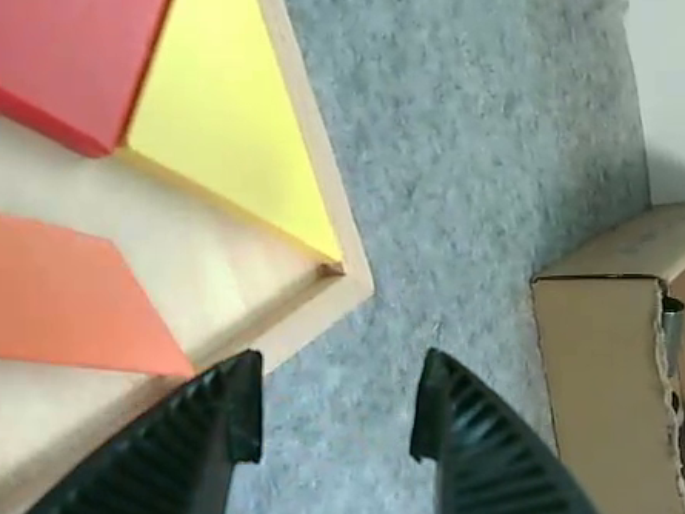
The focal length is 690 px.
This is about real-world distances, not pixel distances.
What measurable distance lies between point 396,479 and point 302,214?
93mm

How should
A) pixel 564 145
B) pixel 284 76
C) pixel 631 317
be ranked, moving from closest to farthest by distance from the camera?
1. pixel 284 76
2. pixel 631 317
3. pixel 564 145

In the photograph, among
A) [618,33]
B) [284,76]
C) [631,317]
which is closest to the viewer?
[284,76]

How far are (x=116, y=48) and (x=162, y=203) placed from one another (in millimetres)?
35

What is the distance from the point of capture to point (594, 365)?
0.275 meters

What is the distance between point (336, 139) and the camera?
20.1cm

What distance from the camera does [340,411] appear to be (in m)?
0.199

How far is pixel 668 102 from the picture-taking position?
373mm

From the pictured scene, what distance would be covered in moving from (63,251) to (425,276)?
131 mm

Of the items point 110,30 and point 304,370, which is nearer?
point 110,30

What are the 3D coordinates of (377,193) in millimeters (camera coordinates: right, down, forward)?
(11, -20, 215)

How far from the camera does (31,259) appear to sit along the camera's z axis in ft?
0.406

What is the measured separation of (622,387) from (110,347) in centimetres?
20.5

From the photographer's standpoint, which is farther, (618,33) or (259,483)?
(618,33)

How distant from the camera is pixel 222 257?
16.6 cm

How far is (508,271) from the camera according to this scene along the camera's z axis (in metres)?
0.274

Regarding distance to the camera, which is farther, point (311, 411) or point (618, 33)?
point (618, 33)

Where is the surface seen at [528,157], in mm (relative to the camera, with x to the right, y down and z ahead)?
(77, -41, 289)

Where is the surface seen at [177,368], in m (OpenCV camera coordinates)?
(-0.035, 0.024, 0.147)

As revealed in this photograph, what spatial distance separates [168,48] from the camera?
0.147 meters

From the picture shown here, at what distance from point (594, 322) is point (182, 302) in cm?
17.4

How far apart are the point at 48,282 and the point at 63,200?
0.019m

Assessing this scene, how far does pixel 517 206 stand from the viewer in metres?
0.282
